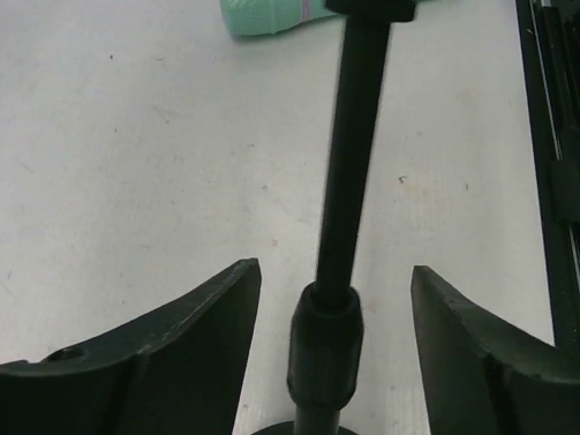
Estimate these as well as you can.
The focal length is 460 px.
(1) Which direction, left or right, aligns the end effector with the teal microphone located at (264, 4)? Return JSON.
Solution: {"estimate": "left"}
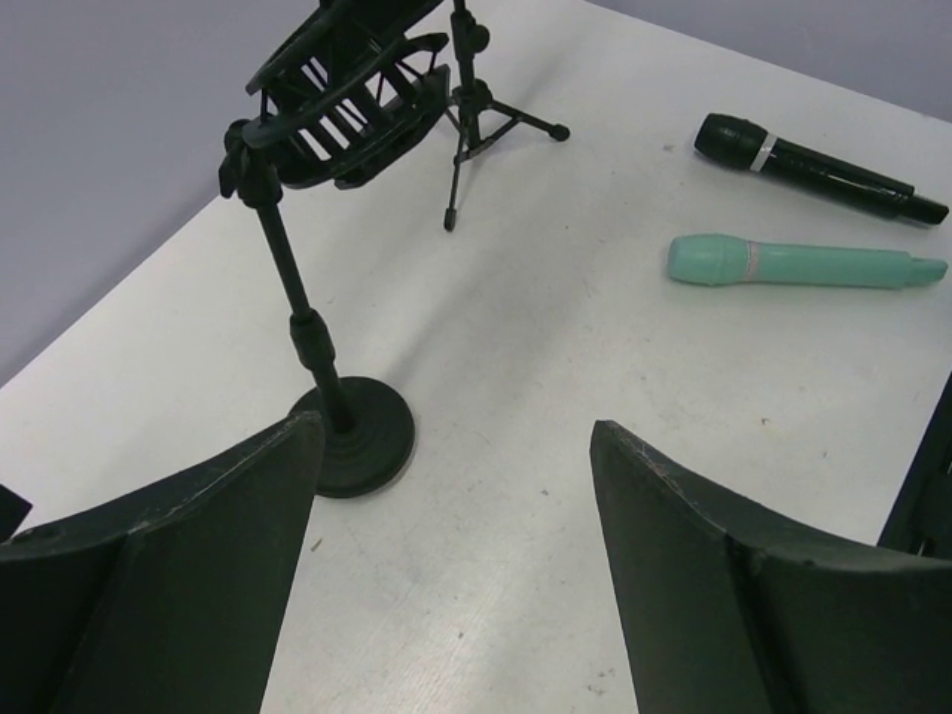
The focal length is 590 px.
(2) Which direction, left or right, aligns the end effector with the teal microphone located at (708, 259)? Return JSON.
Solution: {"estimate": "right"}
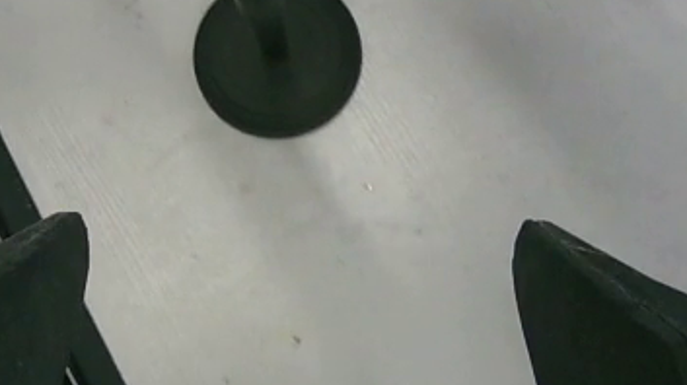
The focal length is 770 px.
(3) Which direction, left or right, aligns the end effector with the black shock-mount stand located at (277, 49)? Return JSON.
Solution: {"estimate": "left"}
